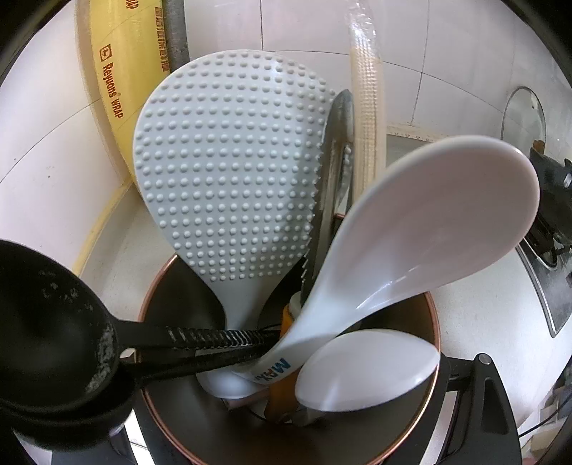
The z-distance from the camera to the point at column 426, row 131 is 42.5 centimeters.
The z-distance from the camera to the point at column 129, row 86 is 18.2 centimeters.
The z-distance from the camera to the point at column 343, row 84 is 37.1 centimeters.
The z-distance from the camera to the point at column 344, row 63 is 33.1 centimeters.
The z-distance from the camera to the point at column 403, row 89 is 35.4 centimeters.
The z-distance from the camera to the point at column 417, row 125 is 41.8 centimeters.
